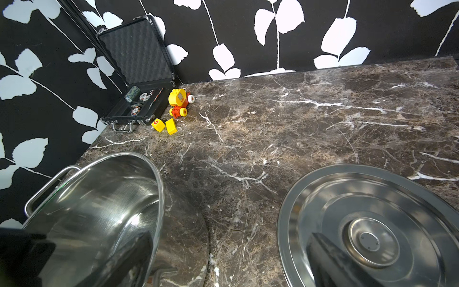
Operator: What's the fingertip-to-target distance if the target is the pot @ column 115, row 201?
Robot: Distance is 0.322 metres.
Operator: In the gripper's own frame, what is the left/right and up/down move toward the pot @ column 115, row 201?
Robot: It's 0.226 metres to the left and 0.145 metres down in the gripper's frame.
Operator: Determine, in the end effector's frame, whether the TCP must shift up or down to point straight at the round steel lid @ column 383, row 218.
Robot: You'd move down.
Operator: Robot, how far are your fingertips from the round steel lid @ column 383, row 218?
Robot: The round steel lid @ column 383, row 218 is 0.284 metres away.
